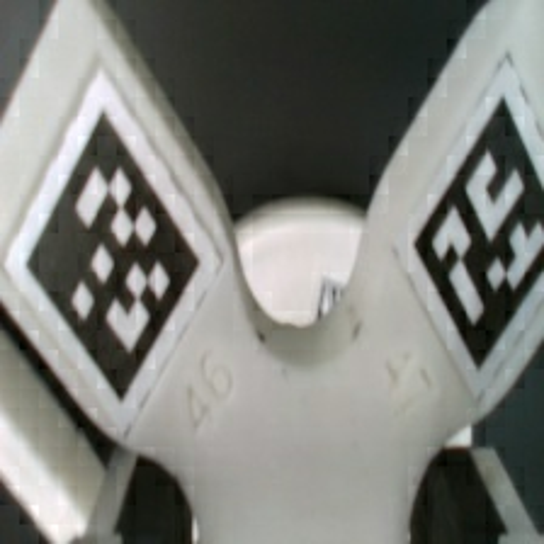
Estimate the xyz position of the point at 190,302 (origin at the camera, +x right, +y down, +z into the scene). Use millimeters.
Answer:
(-14, 3, 64)

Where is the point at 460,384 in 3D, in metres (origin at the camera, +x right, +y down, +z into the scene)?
(0.033, 0.012, 0.070)

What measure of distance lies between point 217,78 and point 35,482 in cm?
16.2

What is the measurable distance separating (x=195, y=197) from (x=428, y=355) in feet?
0.142

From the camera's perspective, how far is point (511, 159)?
0.061 meters

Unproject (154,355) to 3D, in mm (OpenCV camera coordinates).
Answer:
(-21, 8, 65)

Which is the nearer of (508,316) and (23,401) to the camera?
(508,316)

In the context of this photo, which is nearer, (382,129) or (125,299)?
(125,299)

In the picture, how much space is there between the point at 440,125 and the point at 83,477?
0.234 meters

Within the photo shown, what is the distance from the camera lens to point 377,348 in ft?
0.223

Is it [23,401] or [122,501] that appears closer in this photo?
[122,501]

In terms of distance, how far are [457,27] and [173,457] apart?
204 mm

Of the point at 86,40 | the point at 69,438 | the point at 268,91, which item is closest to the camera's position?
the point at 86,40

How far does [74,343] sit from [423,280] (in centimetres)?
5.8

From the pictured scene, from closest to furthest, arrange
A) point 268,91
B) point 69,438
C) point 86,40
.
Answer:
point 86,40
point 268,91
point 69,438

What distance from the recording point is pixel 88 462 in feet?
0.771

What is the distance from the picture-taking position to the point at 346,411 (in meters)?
0.071

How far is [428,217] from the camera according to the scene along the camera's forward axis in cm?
6.3

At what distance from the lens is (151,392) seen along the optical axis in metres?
0.067

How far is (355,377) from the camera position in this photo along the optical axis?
2.72 inches

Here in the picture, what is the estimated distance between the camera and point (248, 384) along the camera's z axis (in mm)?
68

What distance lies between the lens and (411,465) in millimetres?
74
